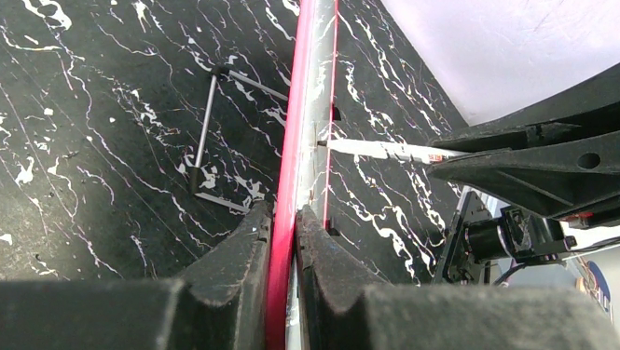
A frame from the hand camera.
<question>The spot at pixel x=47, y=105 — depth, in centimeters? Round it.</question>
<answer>30 centimeters.</answer>
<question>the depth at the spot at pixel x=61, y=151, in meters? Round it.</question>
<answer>0.30 meters.</answer>
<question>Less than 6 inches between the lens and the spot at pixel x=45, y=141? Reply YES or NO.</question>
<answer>NO.</answer>
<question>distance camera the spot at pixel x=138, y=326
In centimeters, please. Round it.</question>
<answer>3 centimeters.</answer>
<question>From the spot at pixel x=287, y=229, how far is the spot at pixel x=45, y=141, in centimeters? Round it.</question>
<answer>27 centimeters.</answer>
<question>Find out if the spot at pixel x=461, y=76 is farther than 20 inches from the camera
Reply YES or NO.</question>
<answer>YES.</answer>
